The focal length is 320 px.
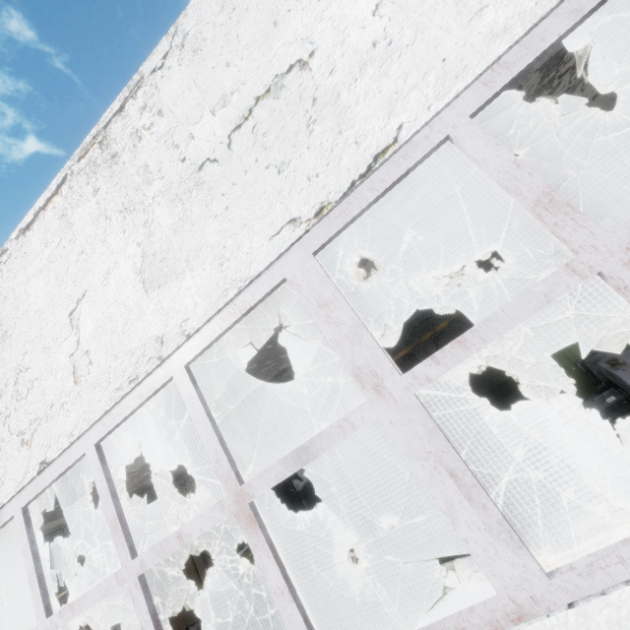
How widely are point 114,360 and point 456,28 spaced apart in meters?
3.69

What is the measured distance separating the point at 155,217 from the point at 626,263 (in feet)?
11.2

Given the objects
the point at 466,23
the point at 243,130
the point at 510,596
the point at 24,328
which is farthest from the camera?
the point at 24,328

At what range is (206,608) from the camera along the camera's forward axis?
9.61 metres

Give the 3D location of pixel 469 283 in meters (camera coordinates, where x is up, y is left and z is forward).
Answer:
(1.82, -9.03, 18.47)

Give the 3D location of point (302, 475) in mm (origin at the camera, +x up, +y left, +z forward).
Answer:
(-8071, 617, 15797)

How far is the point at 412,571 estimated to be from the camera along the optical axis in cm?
625

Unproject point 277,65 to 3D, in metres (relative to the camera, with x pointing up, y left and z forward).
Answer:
(2.04, 0.31, 2.57)

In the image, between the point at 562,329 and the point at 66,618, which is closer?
the point at 66,618

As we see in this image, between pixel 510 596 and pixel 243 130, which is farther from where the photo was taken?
pixel 243 130

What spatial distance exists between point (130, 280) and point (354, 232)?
4.67 metres

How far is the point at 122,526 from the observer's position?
271 cm

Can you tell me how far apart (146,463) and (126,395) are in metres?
12.3

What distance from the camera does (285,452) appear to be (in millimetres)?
21766

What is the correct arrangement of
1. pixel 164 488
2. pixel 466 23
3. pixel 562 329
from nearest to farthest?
pixel 466 23
pixel 562 329
pixel 164 488

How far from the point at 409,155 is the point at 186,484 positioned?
22935mm

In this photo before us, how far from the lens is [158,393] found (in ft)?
9.24

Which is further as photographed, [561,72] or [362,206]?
[561,72]

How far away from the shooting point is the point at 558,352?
26.9 feet

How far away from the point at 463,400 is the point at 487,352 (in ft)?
9.86

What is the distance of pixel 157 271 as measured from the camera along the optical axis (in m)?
2.84

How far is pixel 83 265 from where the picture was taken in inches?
129

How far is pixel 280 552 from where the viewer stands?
220 centimetres
